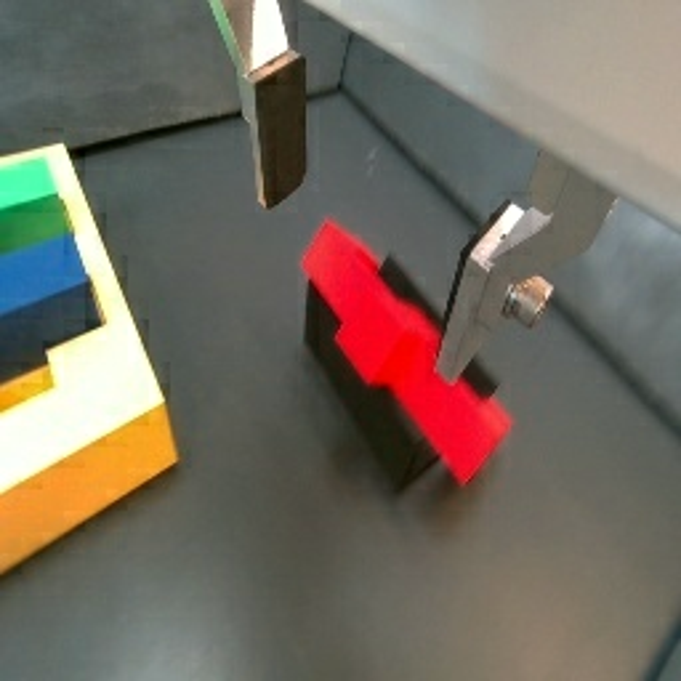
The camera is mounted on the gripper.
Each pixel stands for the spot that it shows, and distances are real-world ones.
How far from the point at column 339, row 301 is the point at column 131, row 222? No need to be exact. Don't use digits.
twenty-three centimetres
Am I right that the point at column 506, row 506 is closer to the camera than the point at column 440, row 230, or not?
yes
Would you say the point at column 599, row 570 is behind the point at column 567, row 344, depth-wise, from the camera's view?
no
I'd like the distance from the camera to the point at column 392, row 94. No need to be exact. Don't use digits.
fifty-three centimetres
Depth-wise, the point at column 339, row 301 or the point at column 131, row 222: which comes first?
the point at column 339, row 301
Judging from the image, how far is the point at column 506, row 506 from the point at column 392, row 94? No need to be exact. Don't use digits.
forty-one centimetres
